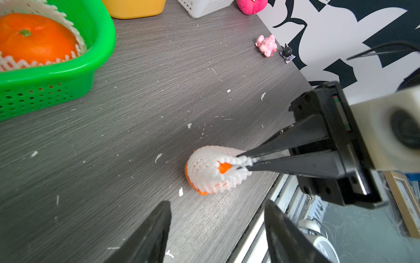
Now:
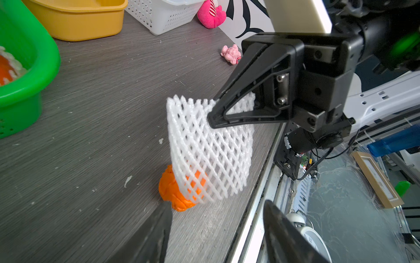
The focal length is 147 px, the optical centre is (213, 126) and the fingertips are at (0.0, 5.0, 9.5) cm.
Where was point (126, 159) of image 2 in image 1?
[158, 138]
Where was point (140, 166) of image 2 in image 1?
[170, 146]
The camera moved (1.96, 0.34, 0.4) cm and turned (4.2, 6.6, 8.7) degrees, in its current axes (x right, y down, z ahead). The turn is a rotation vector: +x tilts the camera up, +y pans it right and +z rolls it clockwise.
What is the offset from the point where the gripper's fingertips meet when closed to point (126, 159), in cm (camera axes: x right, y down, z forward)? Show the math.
In image 1: (158, 138)
Lens distortion: small
Corrected for the turn = (158, 138) rotated by (-4.2, -6.6, -8.7) degrees = (141, 160)
Parallax in x = 141 - 126 = 15 px
Pixels from centre = 141 - 213 = -72 px
Depth = (focal length * move right - pixels from centre * move ahead) / parallax = (147 * 1.96 - (-72) * 0.4) / 15 = (288.12 - (-28.8)) / 15 = 316.92 / 15 = 21.1 cm
Right of the camera ~ -12.5 cm
Down from the camera ~ 4.5 cm
Offset = (right, down, depth) - fingertips = (-12.5, 4.5, 21.1) - (0.0, 5.0, 9.5) = (-12.5, -0.5, 11.6) cm
Is that point where the fingertips would close? no
